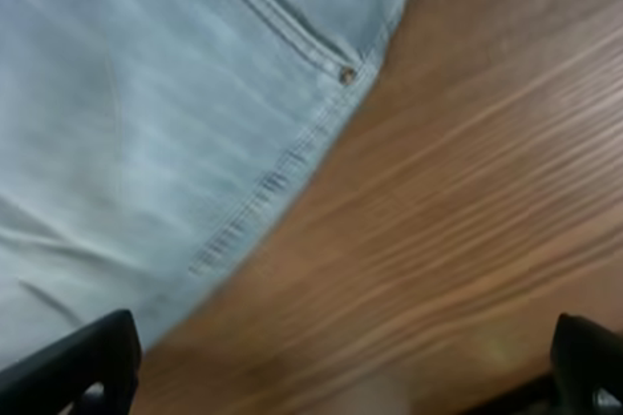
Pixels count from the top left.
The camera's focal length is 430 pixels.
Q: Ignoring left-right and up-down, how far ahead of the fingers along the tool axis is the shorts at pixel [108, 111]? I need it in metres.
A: 0.154 metres.
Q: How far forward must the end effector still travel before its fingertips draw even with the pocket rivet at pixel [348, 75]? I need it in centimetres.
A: 16.1 centimetres.
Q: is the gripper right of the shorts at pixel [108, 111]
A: Yes.
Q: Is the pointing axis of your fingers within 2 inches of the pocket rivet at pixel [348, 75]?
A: Yes.
